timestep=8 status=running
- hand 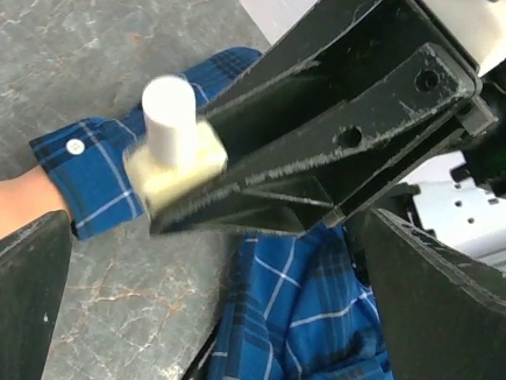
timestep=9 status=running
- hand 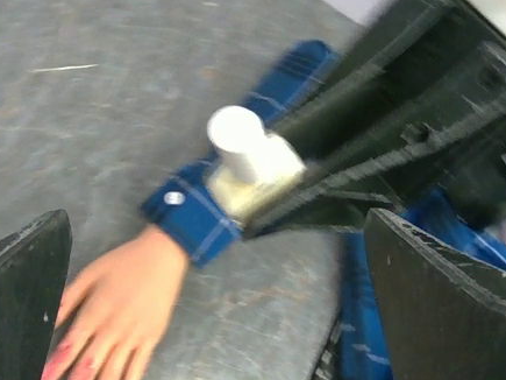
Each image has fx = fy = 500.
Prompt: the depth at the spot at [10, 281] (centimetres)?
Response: Roughly 10.5 centimeters

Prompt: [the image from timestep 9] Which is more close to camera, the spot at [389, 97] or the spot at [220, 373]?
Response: The spot at [389, 97]

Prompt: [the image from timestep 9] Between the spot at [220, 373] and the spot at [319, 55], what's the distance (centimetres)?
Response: Roughly 36.4 centimeters

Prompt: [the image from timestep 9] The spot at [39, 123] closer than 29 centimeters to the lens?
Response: No

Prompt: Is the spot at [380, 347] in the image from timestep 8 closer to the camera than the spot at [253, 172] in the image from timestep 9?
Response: No

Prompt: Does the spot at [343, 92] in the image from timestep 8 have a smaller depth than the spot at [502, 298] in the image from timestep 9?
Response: No

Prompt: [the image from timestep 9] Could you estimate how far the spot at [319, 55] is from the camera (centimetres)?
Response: Roughly 58.9 centimeters

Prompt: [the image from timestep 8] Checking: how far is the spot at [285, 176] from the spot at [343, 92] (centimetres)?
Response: Roughly 5.2 centimeters

